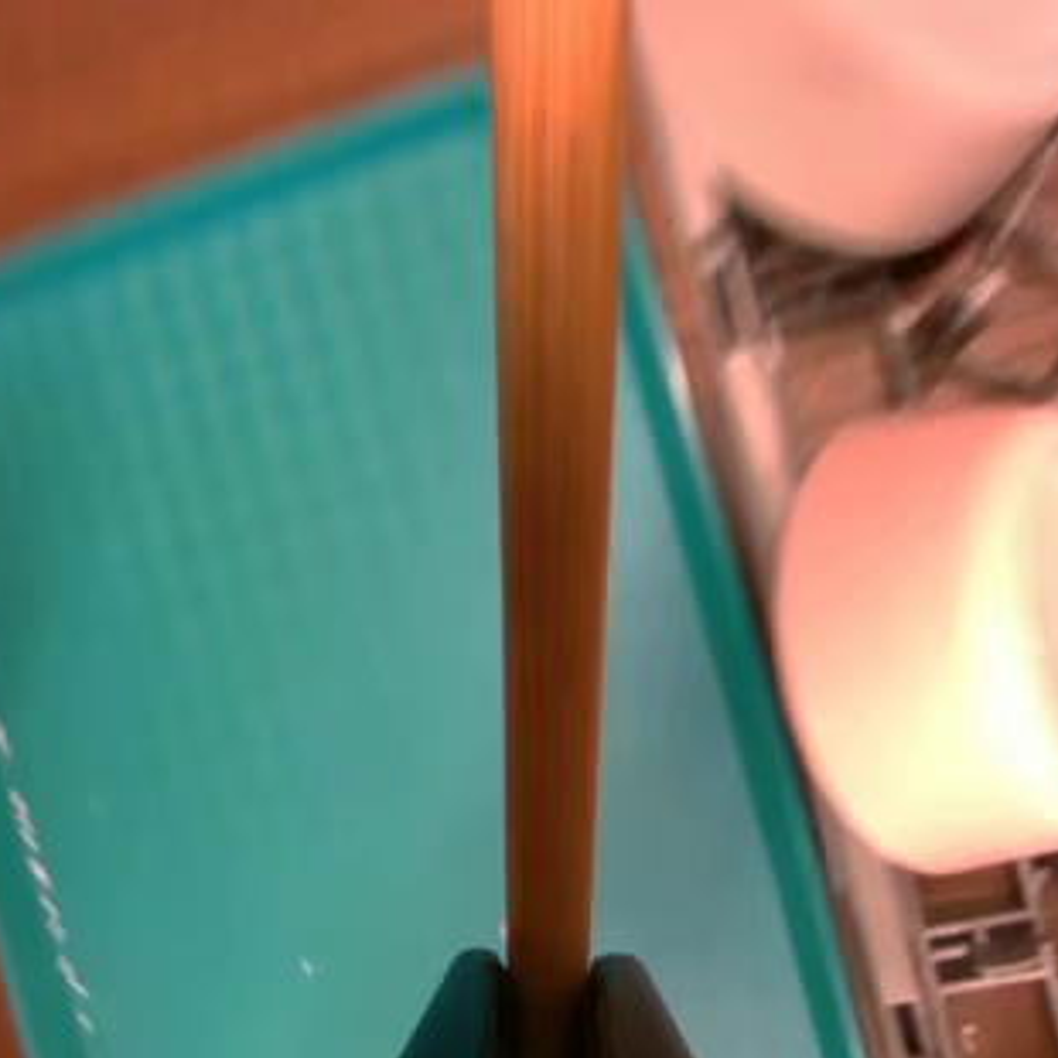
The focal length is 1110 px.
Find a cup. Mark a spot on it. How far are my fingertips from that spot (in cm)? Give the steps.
Where the fingertips would meet: at (540, 1015), depth: about 9.5 cm
Cup: at (988, 578), depth: about 23.7 cm
Forward = object depth - fingertip depth = 23.7 - 9.5 = 14.2 cm
Right of the fingertips: about 9.6 cm
Down from the fingertips: about -4.1 cm
Straight-line distance = sqrt(forward^2 + right^2 + down^2) = sqrt(14.2^2 + 9.6^2 + (-4.1)^2) = 17.6 cm
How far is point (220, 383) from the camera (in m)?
0.39
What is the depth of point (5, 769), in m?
0.42
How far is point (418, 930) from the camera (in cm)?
39.2
